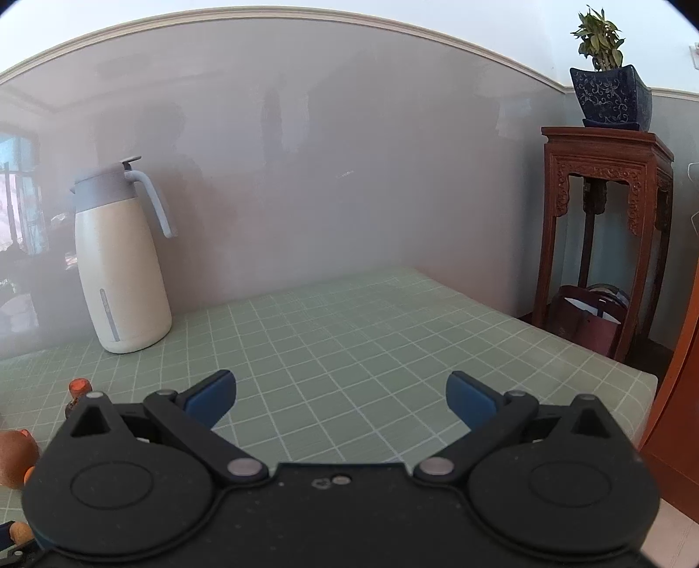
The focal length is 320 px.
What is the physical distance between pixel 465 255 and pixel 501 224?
157 mm

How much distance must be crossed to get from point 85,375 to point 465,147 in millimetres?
847

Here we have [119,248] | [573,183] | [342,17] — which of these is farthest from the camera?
[573,183]

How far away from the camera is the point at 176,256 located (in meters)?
0.49

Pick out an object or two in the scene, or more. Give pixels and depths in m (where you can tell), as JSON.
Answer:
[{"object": "potted plant", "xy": [607, 88]}, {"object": "carved wooden stand", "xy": [643, 196]}, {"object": "bag", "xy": [586, 323], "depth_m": 0.595}, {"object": "kiwi", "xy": [15, 459]}]

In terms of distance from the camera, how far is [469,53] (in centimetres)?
59.5

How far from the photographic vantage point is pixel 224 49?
0.41 metres

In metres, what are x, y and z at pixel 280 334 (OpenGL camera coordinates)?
(-0.081, -0.048, -0.421)

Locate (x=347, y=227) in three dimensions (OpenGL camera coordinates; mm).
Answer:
(10, 130, -604)

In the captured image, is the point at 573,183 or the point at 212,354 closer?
the point at 212,354

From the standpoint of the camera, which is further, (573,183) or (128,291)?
(573,183)

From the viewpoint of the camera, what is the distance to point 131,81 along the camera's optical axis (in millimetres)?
363

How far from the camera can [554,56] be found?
28.63 inches

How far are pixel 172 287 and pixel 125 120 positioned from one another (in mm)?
303

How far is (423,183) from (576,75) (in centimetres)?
49.2

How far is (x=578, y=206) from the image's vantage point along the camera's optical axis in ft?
2.85

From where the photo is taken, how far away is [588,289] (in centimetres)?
77.1

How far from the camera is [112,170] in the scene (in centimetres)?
32.1
